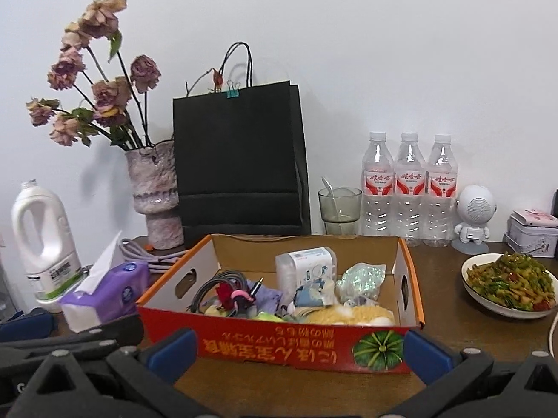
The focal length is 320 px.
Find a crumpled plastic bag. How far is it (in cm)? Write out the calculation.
Position in the image: (361, 278)
Endpoints: (336, 282), (380, 286)
Size in the image = sqrt((380 - 336)^2 + (286 - 282)^2) = 44 px
True size ≈ 6.0 cm
Distance = focal length * true size / size in the image = 320 * 6.0 / 44 = 43.6 cm
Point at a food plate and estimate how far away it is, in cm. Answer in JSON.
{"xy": [510, 285], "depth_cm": 37.1}
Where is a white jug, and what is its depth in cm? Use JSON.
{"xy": [47, 242], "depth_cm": 44.7}
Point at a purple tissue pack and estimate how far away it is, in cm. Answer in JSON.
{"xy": [106, 294], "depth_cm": 38.0}
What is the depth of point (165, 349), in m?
0.10
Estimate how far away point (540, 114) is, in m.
0.48
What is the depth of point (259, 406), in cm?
29.7
